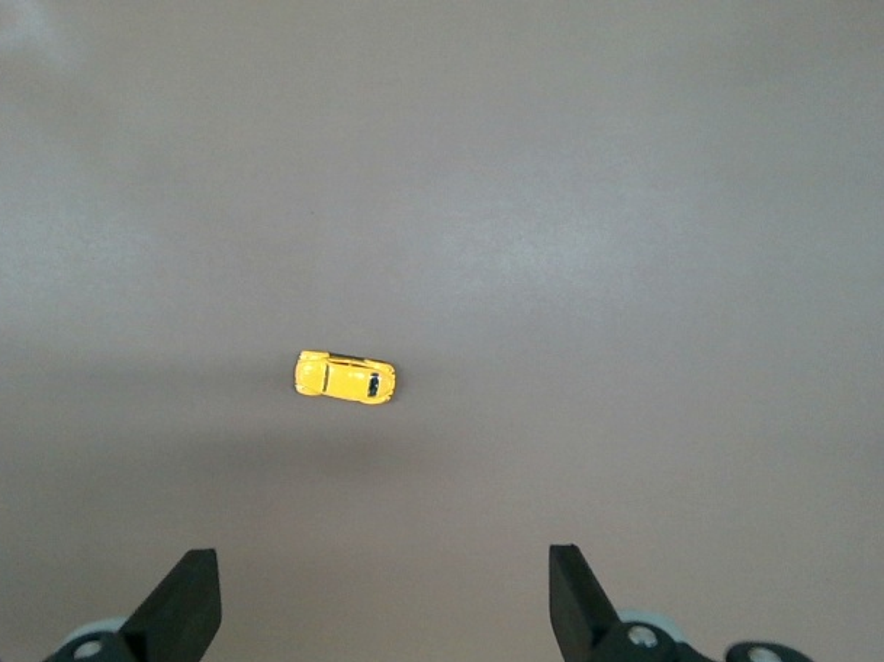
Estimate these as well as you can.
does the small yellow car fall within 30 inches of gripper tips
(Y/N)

Y

